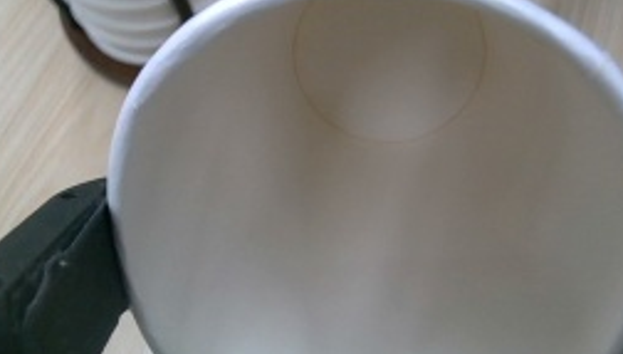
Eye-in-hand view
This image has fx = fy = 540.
real distance the spot at (599, 199) to the spot at (493, 144) = 4 cm
the spot at (532, 323) depth value = 9 cm
the spot at (505, 181) depth = 11 cm
depth gap the spot at (451, 63) vs the spot at (599, 199) = 5 cm
the spot at (359, 315) camera distance = 11 cm
